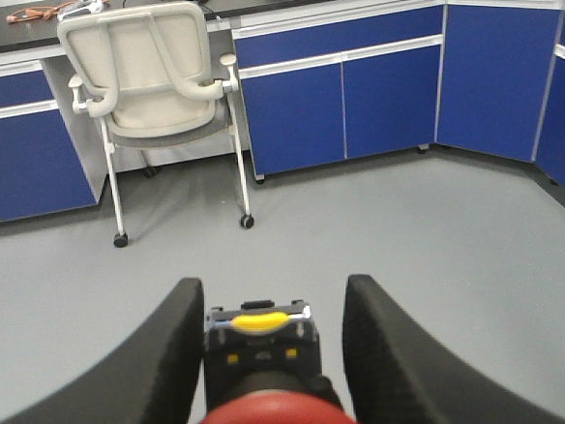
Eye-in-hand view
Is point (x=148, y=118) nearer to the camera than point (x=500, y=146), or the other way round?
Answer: point (x=148, y=118)
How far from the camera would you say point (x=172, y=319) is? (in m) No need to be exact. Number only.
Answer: 0.1
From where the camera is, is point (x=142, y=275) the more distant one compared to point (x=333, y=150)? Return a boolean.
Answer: False
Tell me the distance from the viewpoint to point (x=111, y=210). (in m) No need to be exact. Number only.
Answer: 2.0
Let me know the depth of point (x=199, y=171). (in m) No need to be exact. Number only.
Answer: 2.2
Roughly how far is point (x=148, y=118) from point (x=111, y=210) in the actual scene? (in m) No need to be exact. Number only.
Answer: 0.6
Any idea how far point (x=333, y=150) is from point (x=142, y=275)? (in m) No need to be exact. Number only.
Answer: 0.9
